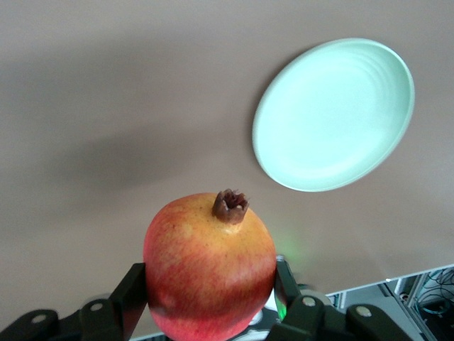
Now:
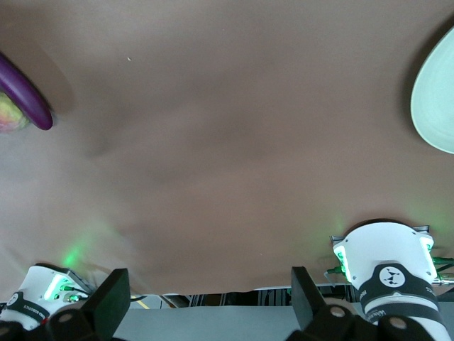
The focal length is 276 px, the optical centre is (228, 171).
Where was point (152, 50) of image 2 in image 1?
out of view
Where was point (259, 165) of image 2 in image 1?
[106, 202]
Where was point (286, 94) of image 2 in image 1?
[130, 121]
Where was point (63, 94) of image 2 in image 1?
out of view
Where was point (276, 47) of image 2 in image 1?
[114, 68]
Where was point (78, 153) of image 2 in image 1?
out of view
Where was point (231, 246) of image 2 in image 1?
[79, 299]
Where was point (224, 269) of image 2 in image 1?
hidden
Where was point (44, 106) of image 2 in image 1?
out of view
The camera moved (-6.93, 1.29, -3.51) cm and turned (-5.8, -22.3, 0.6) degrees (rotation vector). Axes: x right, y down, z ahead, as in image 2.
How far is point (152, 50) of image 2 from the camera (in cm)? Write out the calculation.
Match in image 1: out of view, so can't triangulate
Depth ≈ 39.1 cm
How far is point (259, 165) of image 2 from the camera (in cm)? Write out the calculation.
Match in image 1: (106, 202)
Lens distortion: small
Without the rotation = (106, 202) rotated by (5.8, 22.3, -0.6) degrees = (221, 173)
Shift in x = 221 − 259 = -38 px
Pixels from centre = 221 − 228 = -7 px
Depth = (focal length × move right − pixels from centre × move ahead) ÷ shift = (276 × (-6.93) − (-7) × (-3.51)) ÷ (-38) = (-1912.68 − 24.57) ÷ (-38) = -1937.25 ÷ (-38) = 51.0 cm
